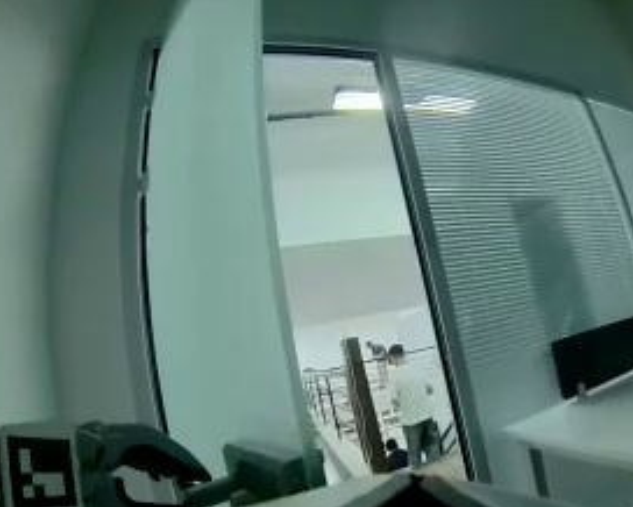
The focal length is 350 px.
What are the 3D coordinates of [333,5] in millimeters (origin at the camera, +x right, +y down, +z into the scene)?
(24, -1127, 1468)

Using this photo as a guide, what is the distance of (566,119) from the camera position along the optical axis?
1517 millimetres

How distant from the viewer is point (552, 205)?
4.337ft

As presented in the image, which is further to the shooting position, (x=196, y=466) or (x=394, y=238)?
(x=394, y=238)

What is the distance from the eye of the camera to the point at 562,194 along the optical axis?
1.349m

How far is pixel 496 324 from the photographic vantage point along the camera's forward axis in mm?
1118

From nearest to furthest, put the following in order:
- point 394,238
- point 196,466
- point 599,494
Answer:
point 196,466 → point 599,494 → point 394,238

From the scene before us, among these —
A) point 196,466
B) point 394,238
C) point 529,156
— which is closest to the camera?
point 196,466

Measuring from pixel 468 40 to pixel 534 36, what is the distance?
0.561 meters

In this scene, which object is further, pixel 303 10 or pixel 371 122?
pixel 371 122

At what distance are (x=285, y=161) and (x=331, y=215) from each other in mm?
696

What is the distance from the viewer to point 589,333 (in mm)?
1086

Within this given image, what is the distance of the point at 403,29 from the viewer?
1481mm

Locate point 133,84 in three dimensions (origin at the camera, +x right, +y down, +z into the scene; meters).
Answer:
(-0.688, -0.613, 1.244)

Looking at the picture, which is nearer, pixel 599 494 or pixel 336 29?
pixel 599 494

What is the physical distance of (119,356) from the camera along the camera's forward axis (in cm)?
97.2

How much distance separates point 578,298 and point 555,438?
2.321 feet

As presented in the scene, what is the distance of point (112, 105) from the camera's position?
3.968 feet

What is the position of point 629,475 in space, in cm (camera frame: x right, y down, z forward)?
(130.7, 97.3, 93.5)

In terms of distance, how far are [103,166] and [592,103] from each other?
2403 mm

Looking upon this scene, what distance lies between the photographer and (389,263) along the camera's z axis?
11.027 ft

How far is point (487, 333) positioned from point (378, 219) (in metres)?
2.344

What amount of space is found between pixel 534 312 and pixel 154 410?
4.360ft
